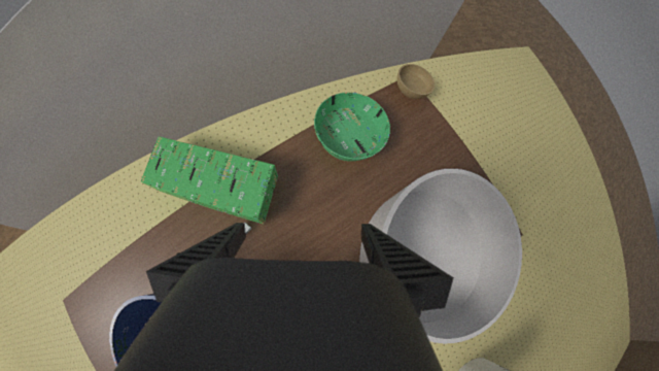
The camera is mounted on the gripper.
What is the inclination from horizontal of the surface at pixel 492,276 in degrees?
90
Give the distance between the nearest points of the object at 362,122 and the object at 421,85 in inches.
2.3
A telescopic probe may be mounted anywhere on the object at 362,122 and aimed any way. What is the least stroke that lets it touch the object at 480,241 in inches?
2.1
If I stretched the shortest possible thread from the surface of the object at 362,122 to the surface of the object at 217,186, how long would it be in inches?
2.4
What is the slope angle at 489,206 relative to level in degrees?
90
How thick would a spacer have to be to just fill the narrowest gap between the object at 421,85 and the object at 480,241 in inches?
5.2
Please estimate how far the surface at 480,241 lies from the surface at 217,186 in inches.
13.3
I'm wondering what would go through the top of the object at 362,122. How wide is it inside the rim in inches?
3.6
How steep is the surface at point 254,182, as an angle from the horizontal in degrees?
0
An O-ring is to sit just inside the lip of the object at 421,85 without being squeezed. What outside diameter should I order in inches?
2.2
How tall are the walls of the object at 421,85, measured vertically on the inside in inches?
0.7
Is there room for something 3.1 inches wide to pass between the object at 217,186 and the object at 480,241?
yes
